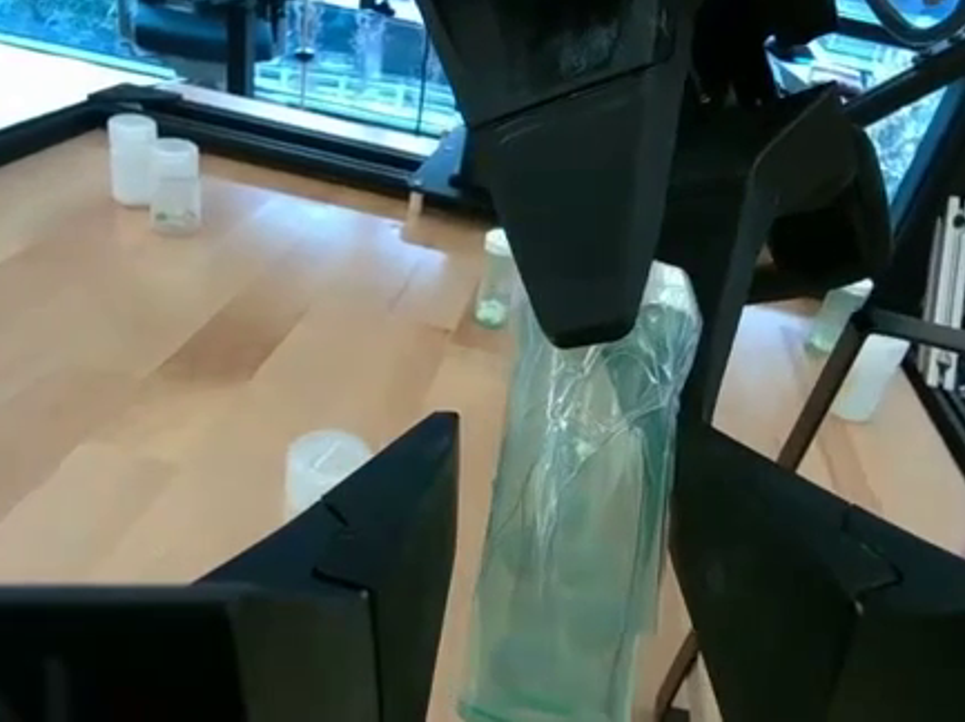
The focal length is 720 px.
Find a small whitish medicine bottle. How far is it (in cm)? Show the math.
Position in the image: (172, 152)
Opposite edges: (176, 139), (176, 232)
Apparent size = 232 - 139 = 93 px
True size: about 6.7 cm
Depth = focal length * true size / apparent size = 720 * 6.7 / 93 = 51.9 cm
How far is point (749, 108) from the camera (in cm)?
15.1
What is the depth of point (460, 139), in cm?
72.4
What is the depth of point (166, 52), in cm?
268.7
